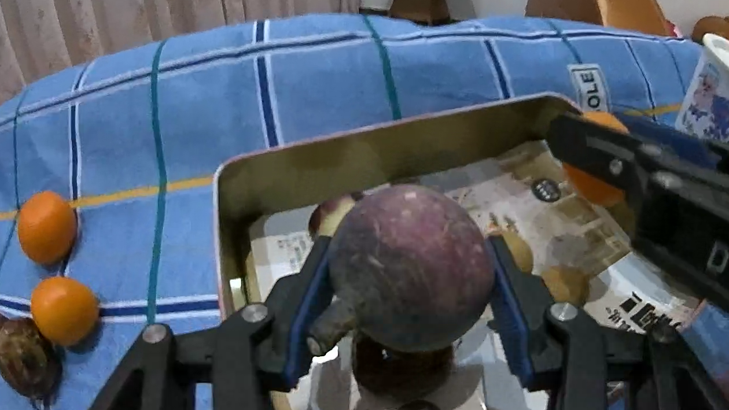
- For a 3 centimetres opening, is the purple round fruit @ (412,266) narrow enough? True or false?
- False.
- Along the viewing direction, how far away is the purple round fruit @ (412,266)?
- Approx. 8.4 centimetres.
